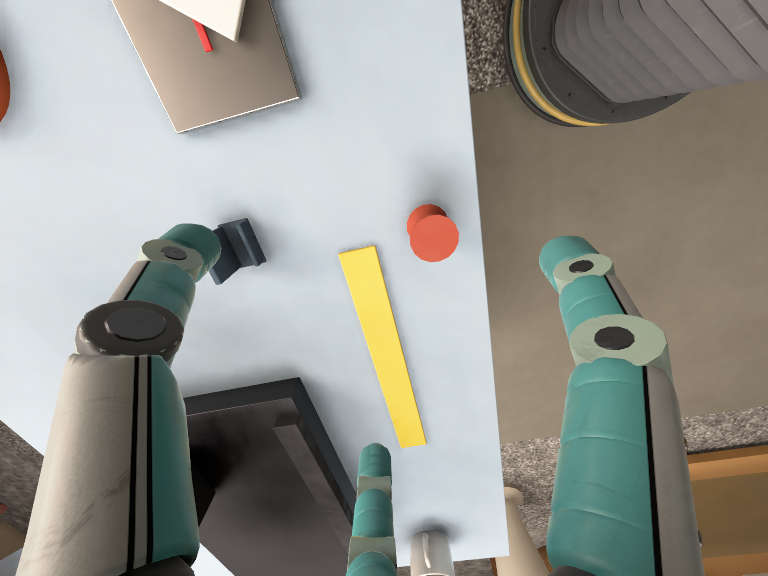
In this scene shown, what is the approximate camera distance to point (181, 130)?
0.308 meters

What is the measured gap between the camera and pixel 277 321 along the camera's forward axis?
430 mm

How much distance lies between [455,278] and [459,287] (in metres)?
0.015

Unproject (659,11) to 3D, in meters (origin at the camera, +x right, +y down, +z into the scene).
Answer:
(0.431, -0.433, 0.456)

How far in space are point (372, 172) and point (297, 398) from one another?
0.349 metres

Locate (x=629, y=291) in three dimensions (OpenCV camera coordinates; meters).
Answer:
(1.074, 0.015, 1.275)

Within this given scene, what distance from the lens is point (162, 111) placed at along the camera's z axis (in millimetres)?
310

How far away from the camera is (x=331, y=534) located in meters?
0.618

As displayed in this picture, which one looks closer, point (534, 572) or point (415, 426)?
point (415, 426)

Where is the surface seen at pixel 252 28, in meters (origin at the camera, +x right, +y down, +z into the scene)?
(-0.122, -0.240, 0.270)

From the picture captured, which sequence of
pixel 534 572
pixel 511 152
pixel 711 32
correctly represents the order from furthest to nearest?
pixel 534 572 > pixel 511 152 > pixel 711 32

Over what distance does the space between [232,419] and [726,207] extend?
1753mm

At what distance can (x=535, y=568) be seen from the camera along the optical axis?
1.549 meters

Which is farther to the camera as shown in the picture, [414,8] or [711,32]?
[711,32]

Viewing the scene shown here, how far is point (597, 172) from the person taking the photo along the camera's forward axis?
1.058 metres

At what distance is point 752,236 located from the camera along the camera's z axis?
1161 mm

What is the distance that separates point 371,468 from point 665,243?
1.559 metres

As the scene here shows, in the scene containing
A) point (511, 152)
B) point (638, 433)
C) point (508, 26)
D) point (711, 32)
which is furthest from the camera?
point (511, 152)

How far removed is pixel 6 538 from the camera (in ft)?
7.112

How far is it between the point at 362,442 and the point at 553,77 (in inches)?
37.68

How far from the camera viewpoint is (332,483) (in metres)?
0.517

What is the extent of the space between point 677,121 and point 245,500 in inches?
64.75

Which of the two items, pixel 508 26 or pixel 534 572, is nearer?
pixel 508 26
